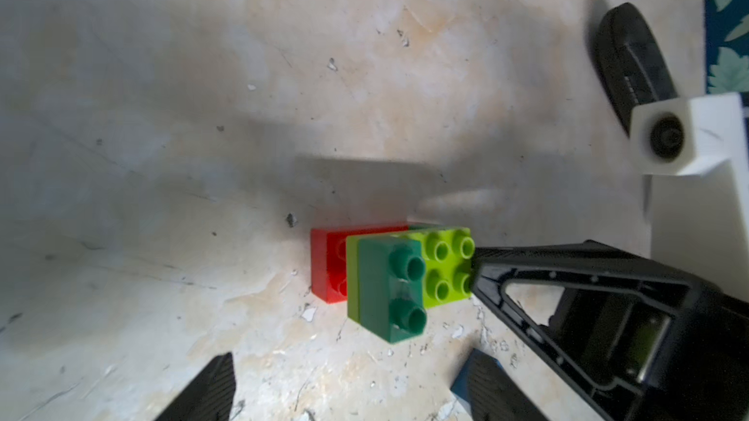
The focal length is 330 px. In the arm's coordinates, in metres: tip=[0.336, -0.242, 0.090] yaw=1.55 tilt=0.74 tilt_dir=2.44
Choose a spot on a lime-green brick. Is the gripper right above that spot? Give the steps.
Lime-green brick: at (446, 243)
Where the gripper would land: (282, 307)
Offset right in the picture ≈ 0.056 m
Offset up in the picture ≈ 0.030 m
Picture right, in the arm's axes = (cos(yaw), sin(yaw)) = (cos(1.55), sin(1.55)) = (0.021, 1.000)
Picture up, in the arm's axes = (-sin(yaw), cos(yaw)) = (-1.000, 0.021)
Move = offset right · picture right + offset up · picture up = 0.056 · (0.021, 1.000) + 0.030 · (-1.000, 0.021) = (-0.029, 0.057) m
Goal = tip + move = (0.336, -0.242) + (-0.029, 0.057) = (0.307, -0.185) m
Length of the move = √((-0.029)² + 0.057²) = 0.064 m
Lined up (within 0.02 m)? 0.064 ≥ 0.02, so no
